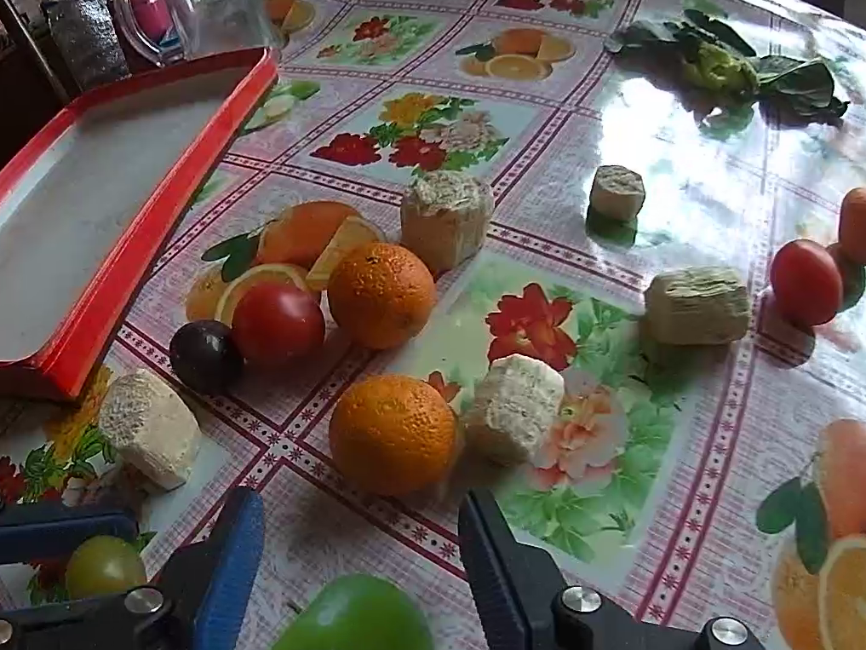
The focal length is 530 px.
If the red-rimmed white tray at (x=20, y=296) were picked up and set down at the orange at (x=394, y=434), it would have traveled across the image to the right.
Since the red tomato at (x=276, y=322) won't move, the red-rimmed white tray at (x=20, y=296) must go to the right in the image to meet it.
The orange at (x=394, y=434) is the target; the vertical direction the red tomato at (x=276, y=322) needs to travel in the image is down.
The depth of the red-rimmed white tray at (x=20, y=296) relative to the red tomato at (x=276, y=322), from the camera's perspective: farther.
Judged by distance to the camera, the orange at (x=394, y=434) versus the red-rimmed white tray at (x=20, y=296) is closer.
